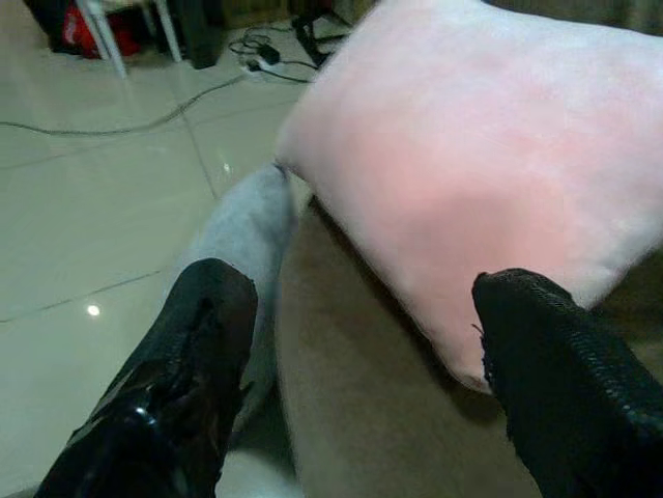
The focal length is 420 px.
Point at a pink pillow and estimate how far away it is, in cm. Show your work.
Location: (474, 137)
Endpoints: (363, 254), (635, 33)
Apparent span = sqrt((635 - 363)^2 + (254 - 33)^2) = 350 px
Real span: about 24.2 cm
Distance = focal length * real span / apparent span = 420 * 24.2 / 350 = 29.0 cm
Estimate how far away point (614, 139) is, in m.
0.246
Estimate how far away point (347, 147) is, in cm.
34.8
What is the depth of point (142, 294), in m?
0.893
